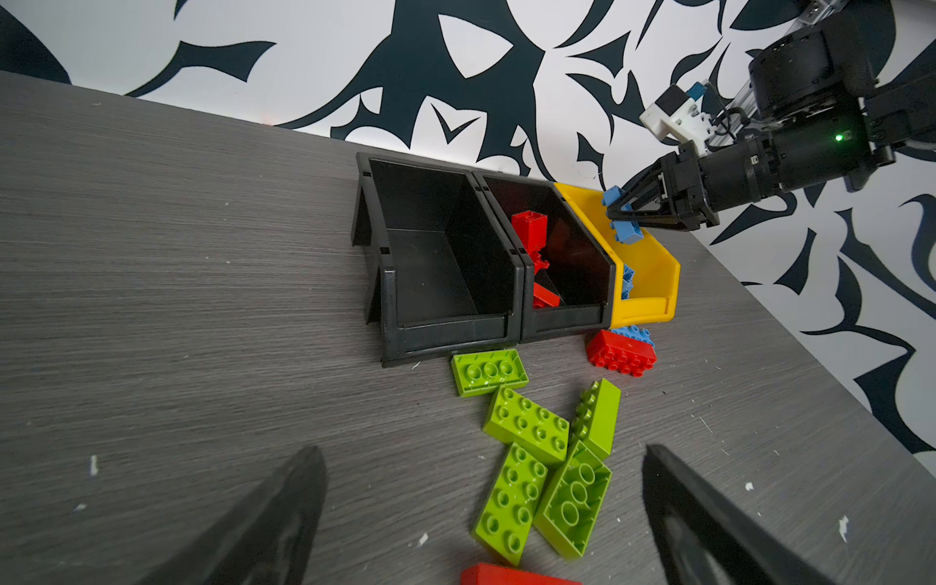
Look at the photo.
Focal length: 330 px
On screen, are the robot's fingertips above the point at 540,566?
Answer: Yes
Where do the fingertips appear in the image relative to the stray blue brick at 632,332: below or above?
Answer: Below
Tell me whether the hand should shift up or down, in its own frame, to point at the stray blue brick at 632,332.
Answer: Down
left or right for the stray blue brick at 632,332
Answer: Right
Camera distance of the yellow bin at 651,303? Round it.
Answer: 39 centimetres
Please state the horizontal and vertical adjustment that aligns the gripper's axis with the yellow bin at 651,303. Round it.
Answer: 21 centimetres to the right, 11 centimetres down
